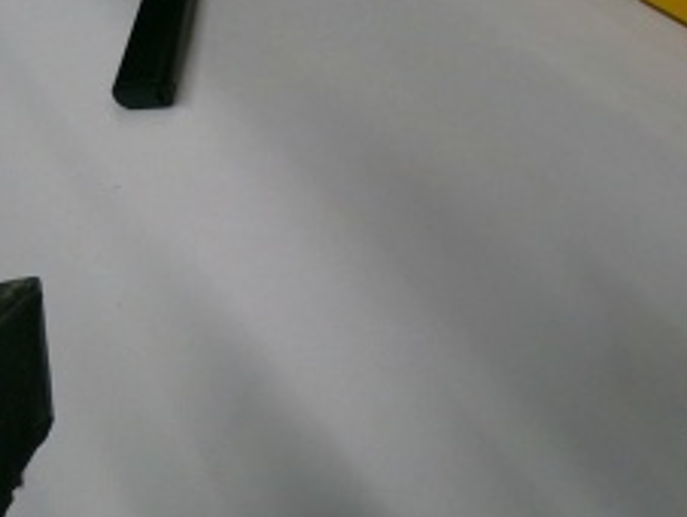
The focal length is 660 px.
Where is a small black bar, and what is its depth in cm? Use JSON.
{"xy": [144, 89], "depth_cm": 19.6}
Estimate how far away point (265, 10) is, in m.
0.222
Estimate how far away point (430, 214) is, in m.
0.169
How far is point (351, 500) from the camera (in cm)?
13.4
